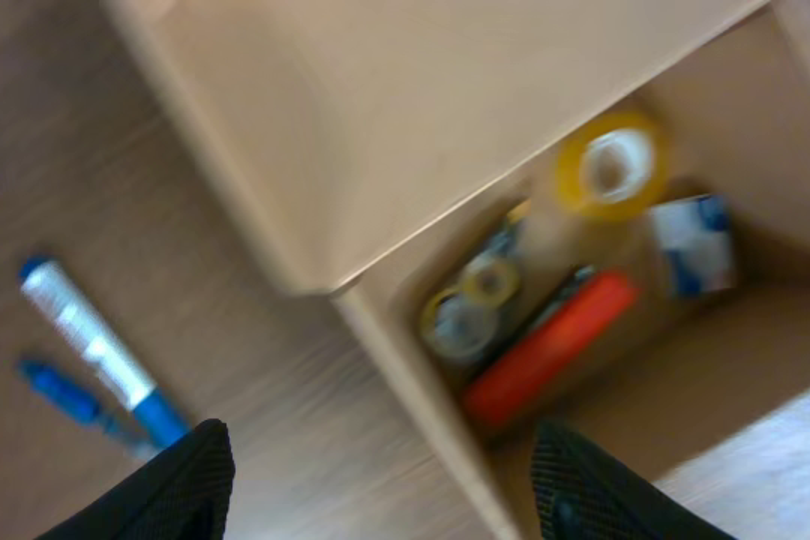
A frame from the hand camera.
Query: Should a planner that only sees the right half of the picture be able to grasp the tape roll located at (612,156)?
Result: Yes.
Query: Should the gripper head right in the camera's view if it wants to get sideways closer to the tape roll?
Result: Yes.
